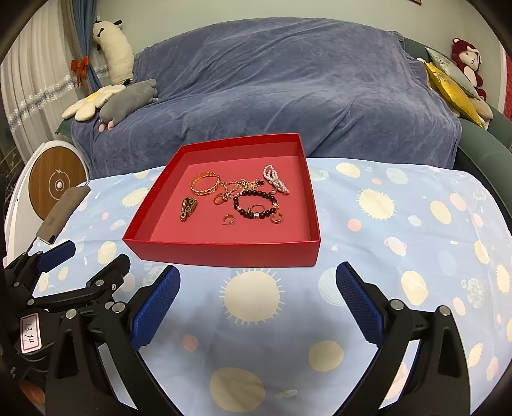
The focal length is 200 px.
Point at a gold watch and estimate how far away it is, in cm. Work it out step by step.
Location: (188, 208)
Opposite edges: (185, 221), (191, 196)
Apparent span = sqrt((191 - 185)^2 + (221 - 196)^2) = 26 px
Actual span ≈ 4.1 cm
Depth = focal length * actual span / apparent span = 200 * 4.1 / 26 = 31.5 cm
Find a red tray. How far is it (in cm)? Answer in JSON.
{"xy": [224, 253], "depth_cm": 20.1}
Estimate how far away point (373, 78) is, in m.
0.778
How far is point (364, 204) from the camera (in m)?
0.269
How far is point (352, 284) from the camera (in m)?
0.084
